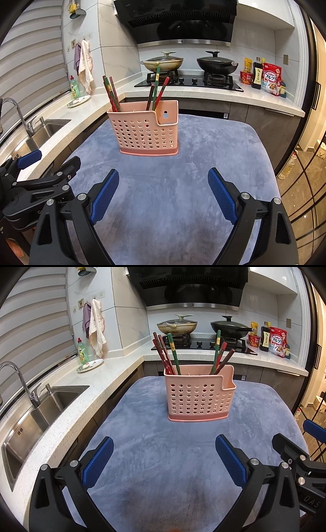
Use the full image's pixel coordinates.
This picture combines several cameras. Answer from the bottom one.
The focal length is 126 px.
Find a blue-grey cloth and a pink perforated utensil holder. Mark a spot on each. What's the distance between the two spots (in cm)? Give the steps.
Blue-grey cloth: pixel (153, 450), depth ≈ 28.2 cm
Pink perforated utensil holder: pixel (198, 393), depth ≈ 29.2 cm
Gap in the image plane ≈ 17.5 cm
Depth gap = 29.2 - 28.2 = 1.0 cm
Straight-line distance = √(gap in the image plane² + depth gap²) = √(17.5² + 1.0²) = 17.5 cm
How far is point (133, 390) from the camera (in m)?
0.51
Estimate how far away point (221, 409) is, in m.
0.33
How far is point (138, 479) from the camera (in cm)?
22.3
